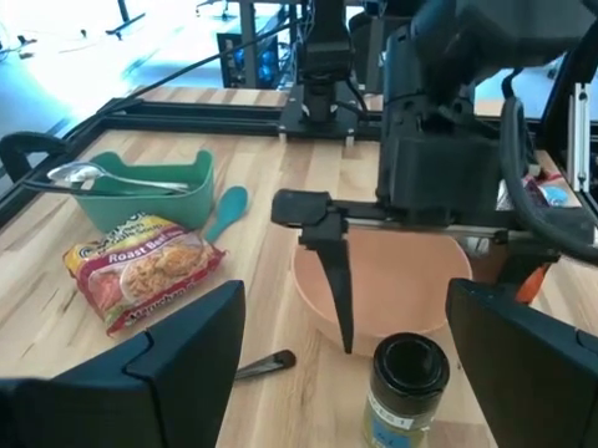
Q: please estimate depth for point (390,85)
Roughly is fine. Reply in plain English.
A: Point (390,85) is at a depth of 10 in.
Q: Need depth of point (196,405) from the camera. Roughly is fine. Reply in plain English.
A: Point (196,405) has a depth from the camera of 3 in.
Q: point (344,161) or point (1,123) nearer to camera
Reply in plain English.
A: Comparing point (344,161) and point (1,123), the smaller distance from the camera belongs to point (344,161).
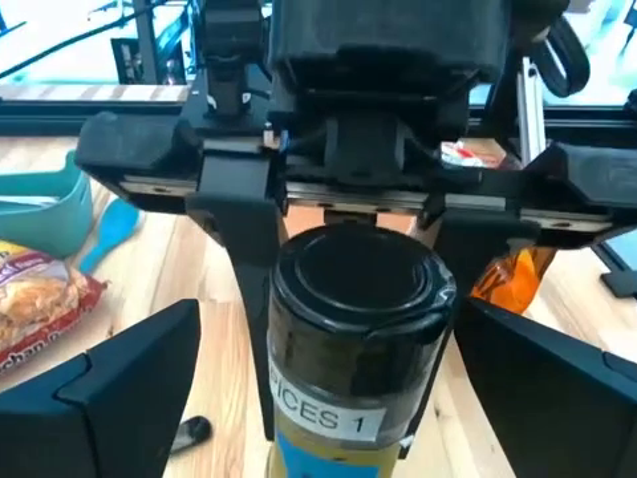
Q: please estimate depth for point (178,28)
Roughly is fine. Reply in plain English.
A: Point (178,28) is at a depth of 95 in.
Q: Need depth of point (608,359) from the camera. Roughly is fine. Reply in plain English.
A: Point (608,359) has a depth from the camera of 3 in.
Q: point (404,429) or point (601,233) nearer to camera
Reply in plain English.
A: Comparing point (404,429) and point (601,233), the smaller distance from the camera belongs to point (404,429).
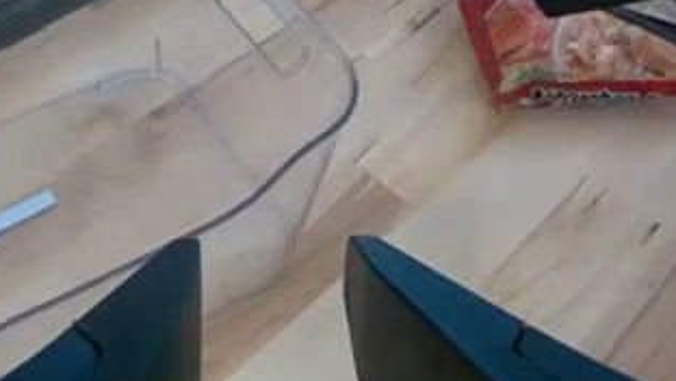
Q: please estimate depth for point (334,323)
Roughly is fine. Reply in plain English.
A: Point (334,323) is at a depth of 12 in.
Q: Need depth of point (178,48) from the camera. Roughly is fine. Reply in plain English.
A: Point (178,48) has a depth from the camera of 15 in.
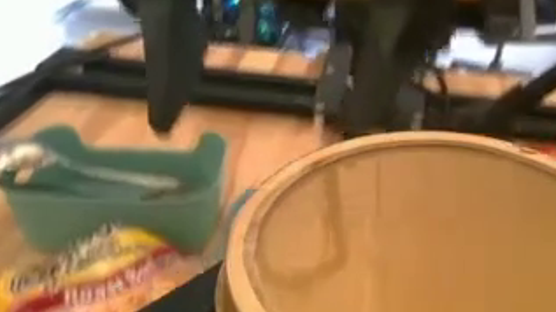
Q: please estimate depth for point (134,246)
Roughly is fine. Reply in plain English.
A: Point (134,246) is at a depth of 15 in.
Q: Need depth of point (374,114) from the camera. Roughly is fine. Reply in plain English.
A: Point (374,114) has a depth from the camera of 9 in.
